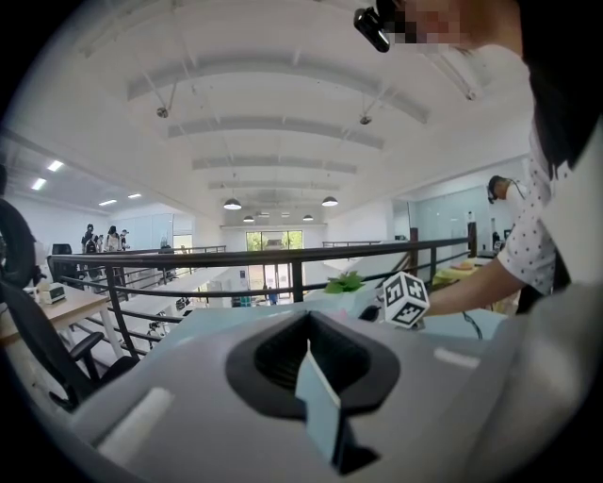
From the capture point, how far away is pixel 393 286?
268 mm

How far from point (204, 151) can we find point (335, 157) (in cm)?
424.9

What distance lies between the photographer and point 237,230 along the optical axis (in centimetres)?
668.8

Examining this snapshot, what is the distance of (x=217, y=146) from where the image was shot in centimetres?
333.2

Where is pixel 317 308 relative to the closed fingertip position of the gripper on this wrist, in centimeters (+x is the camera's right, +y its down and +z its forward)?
(4.4, 26.7, 51.9)

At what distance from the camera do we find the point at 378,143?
349.9 centimetres

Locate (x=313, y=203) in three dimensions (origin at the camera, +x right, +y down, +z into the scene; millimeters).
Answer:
(374, -1929, 7140)

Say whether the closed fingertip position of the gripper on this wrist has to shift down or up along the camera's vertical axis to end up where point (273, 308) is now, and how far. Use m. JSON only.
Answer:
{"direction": "down", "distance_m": 0.278}

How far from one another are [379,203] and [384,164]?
1.299 metres

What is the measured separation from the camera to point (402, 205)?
16.700ft

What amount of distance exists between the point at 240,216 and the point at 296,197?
2.959m

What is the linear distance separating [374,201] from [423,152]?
2.213 meters

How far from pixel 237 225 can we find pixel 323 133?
223.61 inches

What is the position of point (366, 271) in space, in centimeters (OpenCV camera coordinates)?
(123.7, 62.7, 277.1)

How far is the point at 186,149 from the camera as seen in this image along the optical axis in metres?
2.988

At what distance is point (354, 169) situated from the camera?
16.751 ft

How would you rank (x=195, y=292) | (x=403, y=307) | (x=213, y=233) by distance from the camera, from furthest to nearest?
1. (x=213, y=233)
2. (x=195, y=292)
3. (x=403, y=307)

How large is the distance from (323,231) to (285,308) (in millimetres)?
6437

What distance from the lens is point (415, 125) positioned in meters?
2.470

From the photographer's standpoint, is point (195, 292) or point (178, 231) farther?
point (178, 231)

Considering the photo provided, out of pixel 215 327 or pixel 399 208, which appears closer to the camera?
pixel 215 327

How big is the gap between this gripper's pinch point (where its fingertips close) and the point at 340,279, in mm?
545

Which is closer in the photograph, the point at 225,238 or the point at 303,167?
the point at 303,167

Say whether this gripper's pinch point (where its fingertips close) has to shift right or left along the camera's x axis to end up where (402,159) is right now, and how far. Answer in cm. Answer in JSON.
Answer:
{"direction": "right", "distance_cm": 270.9}

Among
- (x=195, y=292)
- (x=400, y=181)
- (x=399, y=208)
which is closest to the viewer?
(x=195, y=292)

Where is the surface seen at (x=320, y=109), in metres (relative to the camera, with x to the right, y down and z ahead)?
(0.331, -2.940, 2.512)

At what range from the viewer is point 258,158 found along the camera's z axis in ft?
14.065
